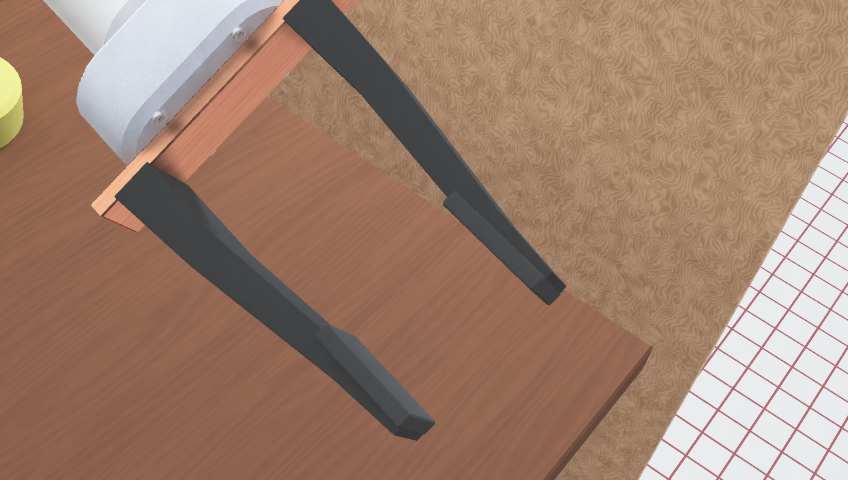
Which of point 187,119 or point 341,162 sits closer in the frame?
point 187,119

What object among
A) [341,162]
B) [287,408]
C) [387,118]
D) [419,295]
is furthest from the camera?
[341,162]

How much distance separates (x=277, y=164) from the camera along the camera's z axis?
90.4 centimetres

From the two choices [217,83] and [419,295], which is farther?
[419,295]

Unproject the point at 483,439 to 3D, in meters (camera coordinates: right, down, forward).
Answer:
(0.037, 0.125, 0.771)

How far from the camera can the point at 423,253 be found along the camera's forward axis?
34.25 inches

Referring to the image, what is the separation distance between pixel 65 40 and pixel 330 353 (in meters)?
0.693

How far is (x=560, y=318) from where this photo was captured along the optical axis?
0.852 m

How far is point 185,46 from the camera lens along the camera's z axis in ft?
1.180

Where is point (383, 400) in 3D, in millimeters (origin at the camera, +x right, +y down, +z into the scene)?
(-11, 43, 327)

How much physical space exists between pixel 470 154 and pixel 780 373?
79.2 centimetres

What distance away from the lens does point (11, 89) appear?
2.808ft

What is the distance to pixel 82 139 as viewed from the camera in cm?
88.5

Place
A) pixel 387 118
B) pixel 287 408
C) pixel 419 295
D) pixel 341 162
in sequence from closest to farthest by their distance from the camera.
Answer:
pixel 387 118
pixel 287 408
pixel 419 295
pixel 341 162

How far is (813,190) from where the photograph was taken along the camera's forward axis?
2131mm

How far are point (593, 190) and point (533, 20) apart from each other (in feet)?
0.585

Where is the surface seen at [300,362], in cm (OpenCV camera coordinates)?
(-7.9, 7.8, 78.6)

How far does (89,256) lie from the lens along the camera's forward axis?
0.813 m

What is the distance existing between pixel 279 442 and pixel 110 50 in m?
0.415

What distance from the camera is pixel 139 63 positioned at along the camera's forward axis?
1.191 feet

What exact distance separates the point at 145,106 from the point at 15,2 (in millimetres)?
676

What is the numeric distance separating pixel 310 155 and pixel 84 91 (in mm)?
547

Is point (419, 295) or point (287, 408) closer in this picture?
point (287, 408)
